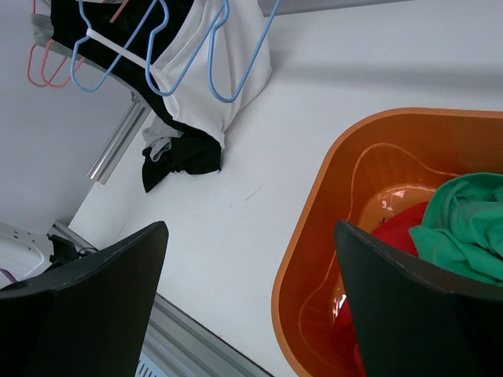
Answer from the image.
Which half of the photo would you search to find the part of the green garment at (458, 237), left or right? Return JSON. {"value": "right"}
Relative to the orange basket at (387, 165), is the camera's pointing error a rightward one? Return JSON. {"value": "no"}
Which half of the photo would you search to find the part of the red garment at (391, 232), left or right? Return JSON. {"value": "right"}
